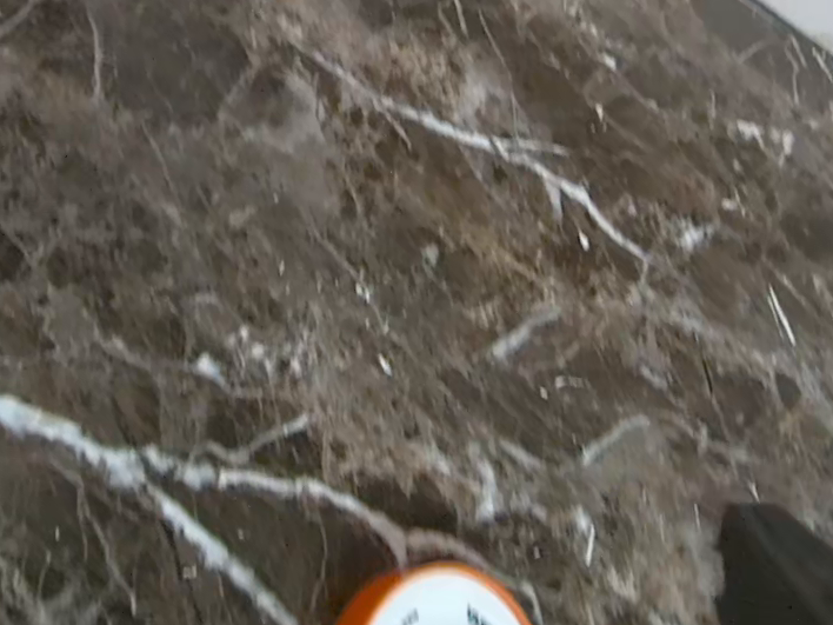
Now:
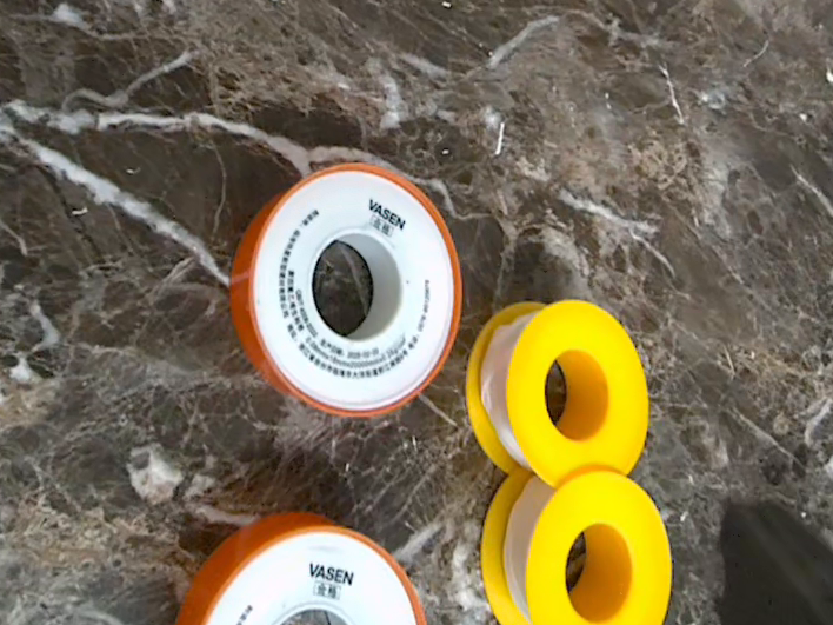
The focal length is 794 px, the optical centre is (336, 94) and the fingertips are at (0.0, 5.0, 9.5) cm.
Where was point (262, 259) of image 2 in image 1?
out of view
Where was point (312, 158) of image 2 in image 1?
[409, 542]
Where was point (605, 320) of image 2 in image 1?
out of view
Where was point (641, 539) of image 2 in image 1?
out of view
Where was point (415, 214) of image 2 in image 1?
out of view
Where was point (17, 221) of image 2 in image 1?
[132, 575]
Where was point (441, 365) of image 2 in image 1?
out of view
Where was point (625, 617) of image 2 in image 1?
out of view
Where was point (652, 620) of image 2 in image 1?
out of view
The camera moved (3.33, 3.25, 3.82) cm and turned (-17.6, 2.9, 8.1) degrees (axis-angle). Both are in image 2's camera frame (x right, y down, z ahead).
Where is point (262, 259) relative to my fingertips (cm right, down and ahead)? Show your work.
Match in image 1: out of view, so can't triangulate
Depth ≈ 23.9 cm
Right of the camera ≈ -2.2 cm
Down from the camera ≈ 4.6 cm
Offset = (right, down, depth) - fingertips = (-2.2, 4.6, 23.9) - (0.0, 5.0, 9.5) = (-2.2, -0.4, 14.4) cm
Would closing now pinch that exact spot? no
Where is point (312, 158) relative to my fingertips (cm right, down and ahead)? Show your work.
Match in image 1: (409, 542)
Lens distortion: small, but non-square pixels can throw off triangulation
Depth ≈ 27.7 cm
Right of the camera = (x - centre x) · depth / focal length = (312 - 336) · 27.7 / 794 = -0.8 cm
Down from the camera = (y - centre y) · depth / focal length = (158 - 94) · 27.7 / 794 = 2.2 cm
Offset = (right, down, depth) - fingertips = (-0.8, 2.2, 27.7) - (0.0, 5.0, 9.5) = (-0.8, -2.8, 18.2) cm
Would closing now pinch that exact spot? no
